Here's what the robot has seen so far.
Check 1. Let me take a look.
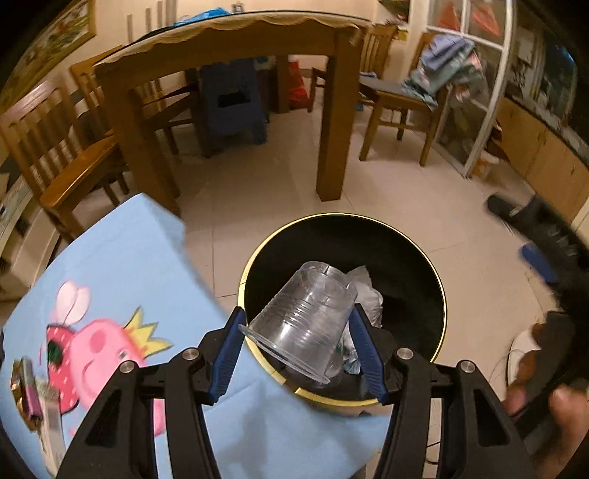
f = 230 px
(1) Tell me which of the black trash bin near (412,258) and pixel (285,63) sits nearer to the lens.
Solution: the black trash bin near (412,258)
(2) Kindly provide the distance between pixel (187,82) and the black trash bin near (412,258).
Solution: approx. 1859 mm
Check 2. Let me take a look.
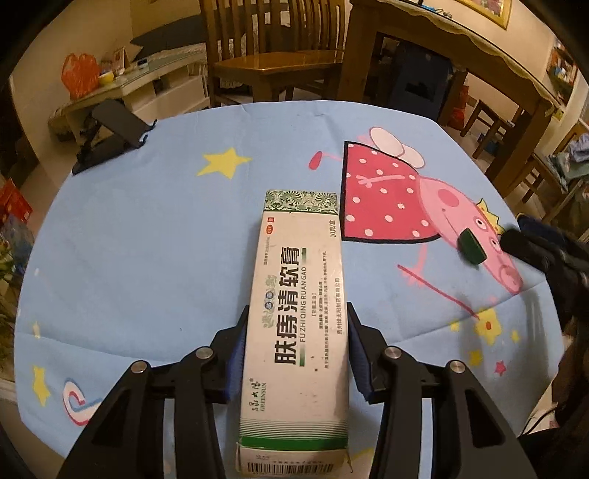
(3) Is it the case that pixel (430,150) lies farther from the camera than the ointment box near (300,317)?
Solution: yes
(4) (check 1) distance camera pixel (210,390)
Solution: approx. 61 mm
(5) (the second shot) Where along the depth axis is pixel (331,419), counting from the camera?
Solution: approx. 73 mm
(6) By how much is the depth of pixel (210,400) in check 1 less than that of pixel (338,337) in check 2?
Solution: 33 mm
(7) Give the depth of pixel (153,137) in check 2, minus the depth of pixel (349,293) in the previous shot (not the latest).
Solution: 101 mm
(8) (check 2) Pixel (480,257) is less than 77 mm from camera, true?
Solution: no
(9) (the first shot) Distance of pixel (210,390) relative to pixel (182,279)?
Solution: approx. 171 mm
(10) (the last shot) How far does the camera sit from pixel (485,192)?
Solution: approx. 213 mm
